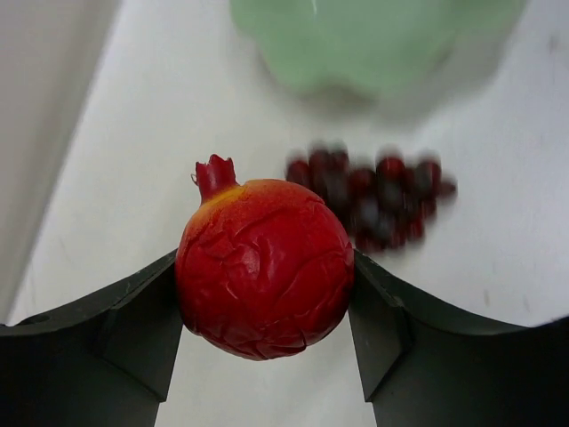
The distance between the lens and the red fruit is 10.1 centimetres.
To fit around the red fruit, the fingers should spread 5.8 centimetres.
